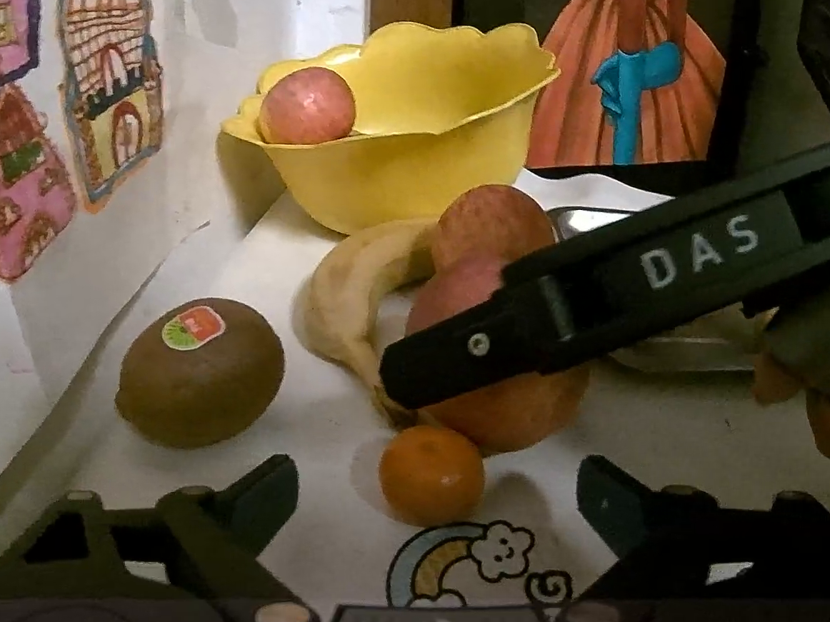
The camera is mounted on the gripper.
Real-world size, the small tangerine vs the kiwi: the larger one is the kiwi.
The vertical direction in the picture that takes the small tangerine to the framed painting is up.
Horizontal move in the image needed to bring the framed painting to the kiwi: left.
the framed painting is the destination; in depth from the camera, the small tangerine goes farther
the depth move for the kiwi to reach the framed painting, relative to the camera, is farther
